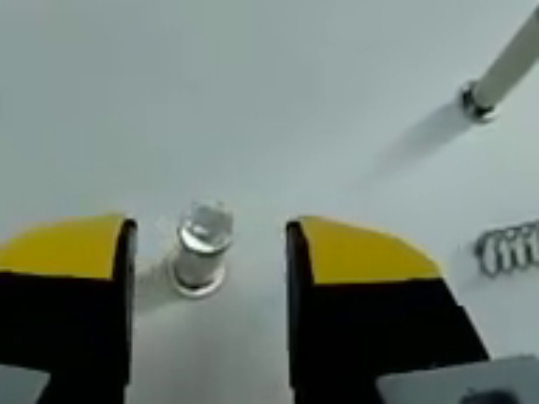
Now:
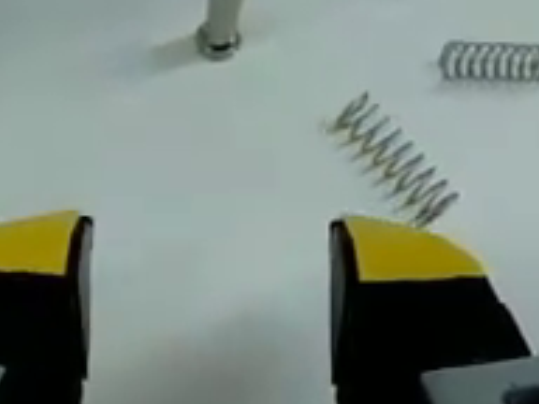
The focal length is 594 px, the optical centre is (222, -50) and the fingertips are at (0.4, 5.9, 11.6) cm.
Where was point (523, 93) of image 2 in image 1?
out of view
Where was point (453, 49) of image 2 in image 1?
[491, 238]
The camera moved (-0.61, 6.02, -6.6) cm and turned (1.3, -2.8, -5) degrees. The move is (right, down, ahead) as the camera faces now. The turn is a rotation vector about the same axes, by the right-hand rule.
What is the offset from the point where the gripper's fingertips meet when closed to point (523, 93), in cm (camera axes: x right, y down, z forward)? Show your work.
In image 1: out of view, so can't triangulate
Depth ~ 21.8 cm
Right of the camera ~ 12.5 cm
Down from the camera ~ 5.9 cm
From the fingertips = (right, down, depth) - fingertips = (12.5, 5.9, 21.8) - (0.4, 5.9, 11.6) = (12.1, 0.0, 10.2) cm
Between the fingers? no
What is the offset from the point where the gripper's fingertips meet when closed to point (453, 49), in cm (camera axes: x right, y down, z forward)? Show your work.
In image 1: (491, 238)
Lens distortion: too large to triangulate
Depth ~ 22.3 cm
Right of the camera ~ 9.3 cm
Down from the camera ~ 3.9 cm
From the fingertips = (right, down, depth) - fingertips = (9.3, 3.9, 22.3) - (0.4, 5.9, 11.6) = (8.9, -2.0, 10.7) cm
Between the fingers? no
